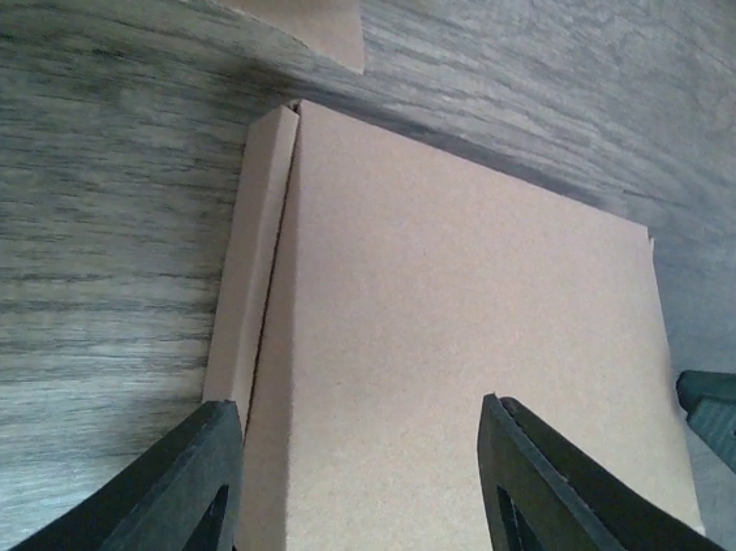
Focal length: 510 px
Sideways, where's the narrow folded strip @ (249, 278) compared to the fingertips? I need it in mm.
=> Left: 32 mm.
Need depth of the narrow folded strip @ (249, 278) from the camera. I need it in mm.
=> Around 148 mm.
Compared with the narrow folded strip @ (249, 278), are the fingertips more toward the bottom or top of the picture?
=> Bottom.
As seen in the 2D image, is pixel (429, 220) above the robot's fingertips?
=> Yes.
